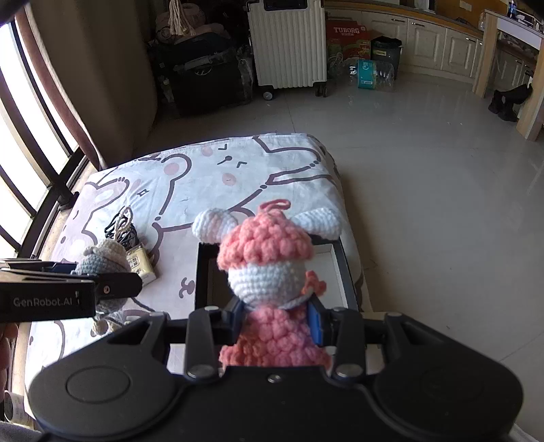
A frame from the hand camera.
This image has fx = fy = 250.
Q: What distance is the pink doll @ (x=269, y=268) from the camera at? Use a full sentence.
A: The distance between the lens and the pink doll @ (x=269, y=268) is 11.9 cm.
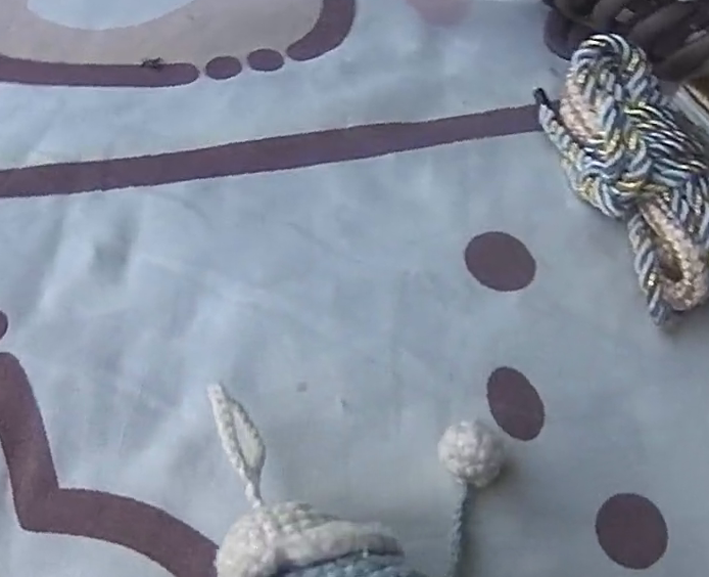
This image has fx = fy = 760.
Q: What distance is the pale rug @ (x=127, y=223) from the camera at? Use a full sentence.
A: The distance between the lens and the pale rug @ (x=127, y=223) is 21.0 cm.
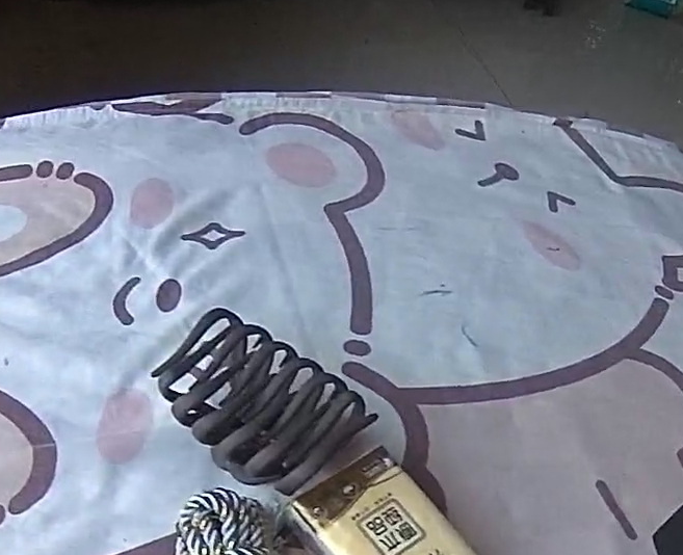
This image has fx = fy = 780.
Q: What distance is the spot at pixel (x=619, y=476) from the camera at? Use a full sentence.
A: The distance between the lens and the spot at pixel (x=619, y=476) is 39.0 cm.
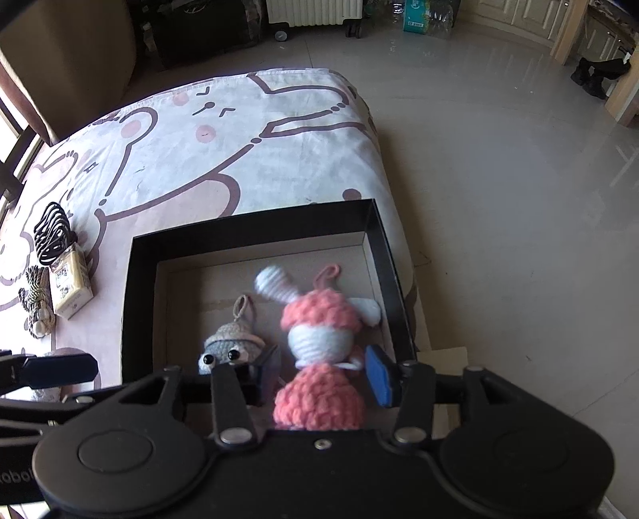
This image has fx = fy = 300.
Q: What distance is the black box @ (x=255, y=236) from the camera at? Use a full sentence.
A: The distance between the lens and the black box @ (x=255, y=236) is 24.0 cm.
